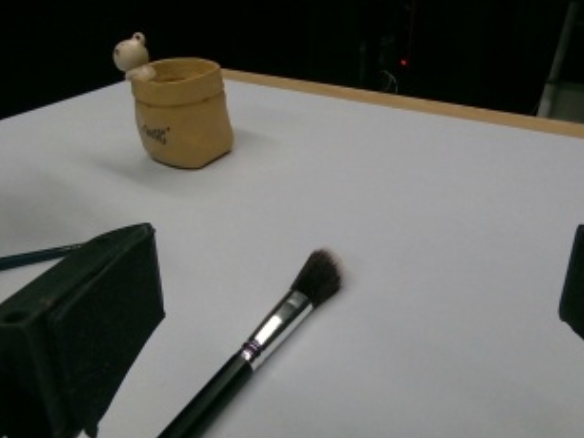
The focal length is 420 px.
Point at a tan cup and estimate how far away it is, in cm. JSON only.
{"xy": [181, 111], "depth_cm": 33.1}
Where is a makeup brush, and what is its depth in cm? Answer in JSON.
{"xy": [316, 284], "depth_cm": 21.6}
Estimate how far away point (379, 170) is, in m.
0.343
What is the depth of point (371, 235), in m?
0.270
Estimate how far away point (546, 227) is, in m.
0.268
